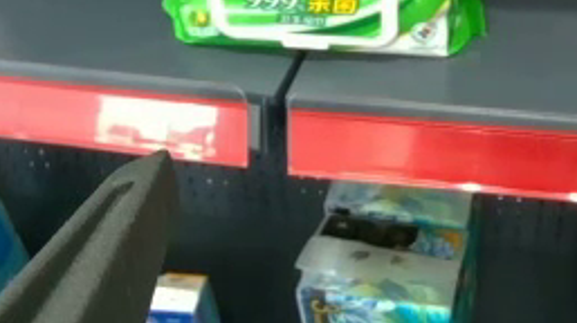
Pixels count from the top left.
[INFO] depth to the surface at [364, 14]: 44.4 cm
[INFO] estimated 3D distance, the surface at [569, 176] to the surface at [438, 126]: 8.1 cm
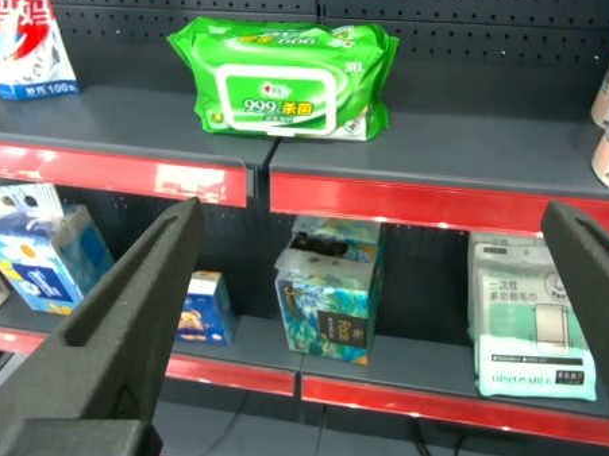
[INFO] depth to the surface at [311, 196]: 43.7 cm
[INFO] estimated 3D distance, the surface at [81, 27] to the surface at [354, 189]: 54.5 cm
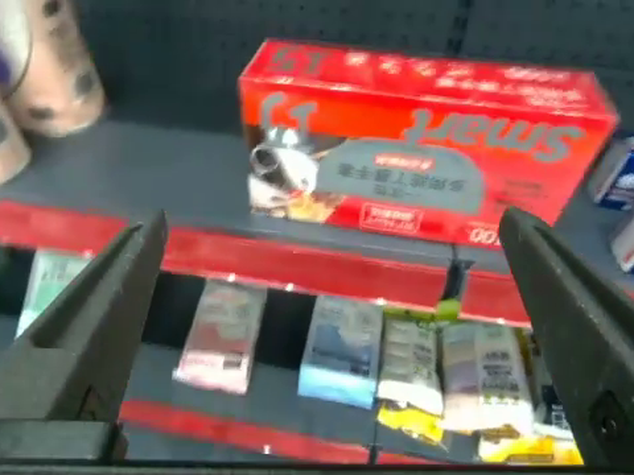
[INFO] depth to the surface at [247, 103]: 29.7 cm
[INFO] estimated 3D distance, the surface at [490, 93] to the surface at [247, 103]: 16.4 cm
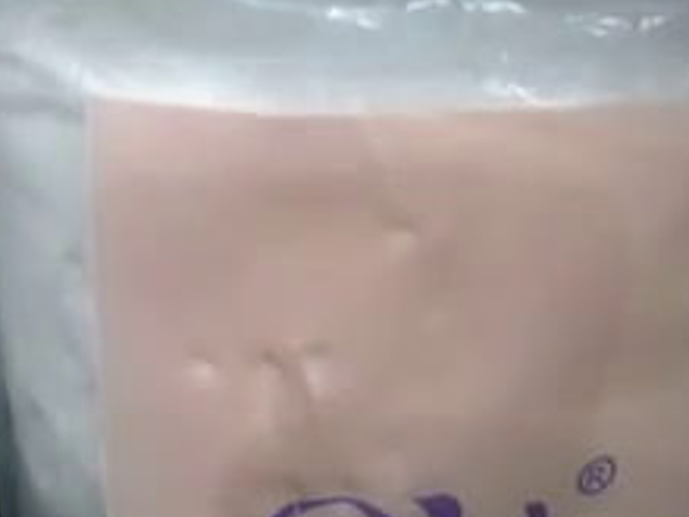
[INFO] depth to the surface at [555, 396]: 8.1 cm
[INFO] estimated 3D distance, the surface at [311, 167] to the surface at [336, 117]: 0.4 cm
